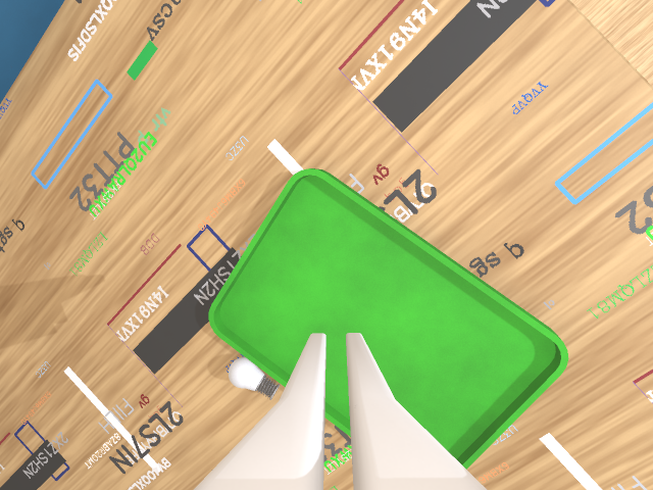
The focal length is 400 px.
What's the camera depth reading for the tray near column 397, row 306?
The tray near column 397, row 306 sits about 281 millimetres away.

Is the bulb near column 251, row 378 more in the foreground than the spot at column 77, row 309? Reply YES or NO.
YES

Determine the distance from the spot at column 589, row 287 to the tray near column 397, row 306.
They're about 121 millimetres apart.

